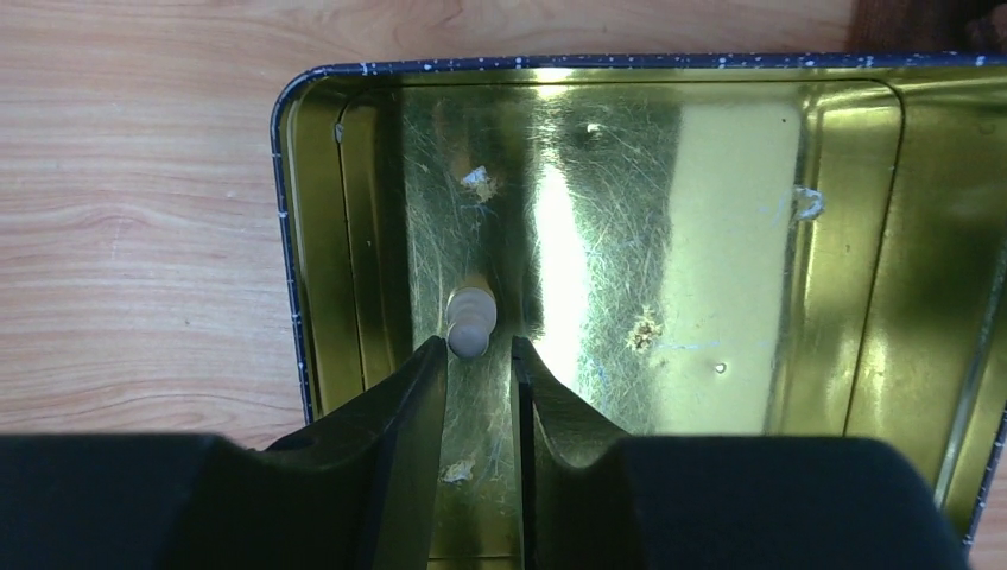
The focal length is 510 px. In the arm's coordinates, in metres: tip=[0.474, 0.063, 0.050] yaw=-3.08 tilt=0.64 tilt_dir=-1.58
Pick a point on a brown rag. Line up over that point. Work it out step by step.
Brown rag: pixel (897, 24)
Spot straight below the gripper: (478, 348)
Offset right in the picture ≈ 0.121 m
Offset up in the picture ≈ 0.091 m
Picture right, in the arm's axes = (cos(yaw), sin(yaw)) = (cos(-3.08), sin(-3.08)) = (-0.998, -0.062)
Picture up, in the arm's axes = (-sin(yaw), cos(yaw)) = (0.062, -0.998)
Move = offset right × picture right + offset up × picture up = 0.121 × (-0.998, -0.062) + 0.091 × (0.062, -0.998) = (-0.115, -0.098) m
New position = tip + move = (0.474, 0.063) + (-0.115, -0.098) = (0.359, -0.035) m
Distance to move = √((-0.115)² + (-0.098)²) = 0.151 m
Lined up before moving (within 0.02 m)? 0.151 ≥ 0.02, so no
